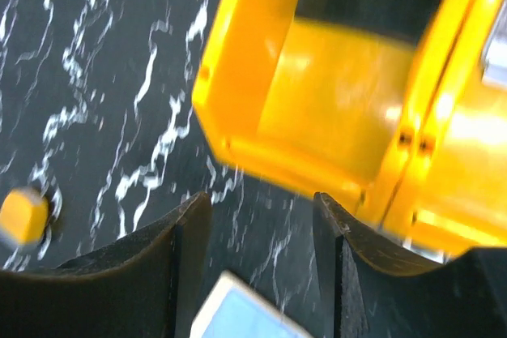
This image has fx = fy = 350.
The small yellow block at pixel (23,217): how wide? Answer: 47 mm
